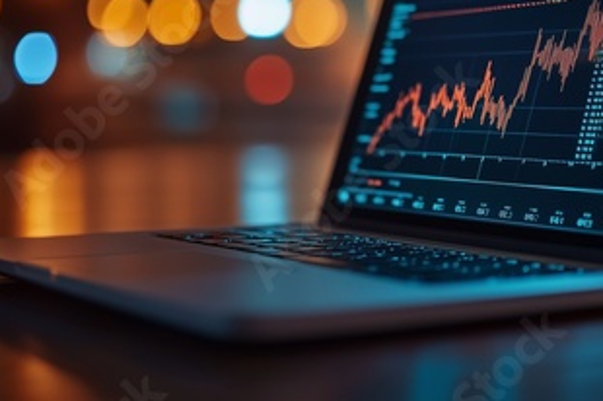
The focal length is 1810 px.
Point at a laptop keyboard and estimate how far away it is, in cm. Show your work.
Location: (372, 254)
Edges: (158, 234), (582, 269)
Apparent size = sqrt((582 - 158)^2 + (269 - 234)^2) = 425 px
Physical size ≈ 23.3 cm
Distance = focal length * physical size / apparent size = 1810 * 23.3 / 425 = 99.2 cm
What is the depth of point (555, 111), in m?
1.07
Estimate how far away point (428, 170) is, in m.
1.16
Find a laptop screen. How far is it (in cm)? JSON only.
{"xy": [559, 69], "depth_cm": 107.9}
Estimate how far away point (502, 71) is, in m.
1.13
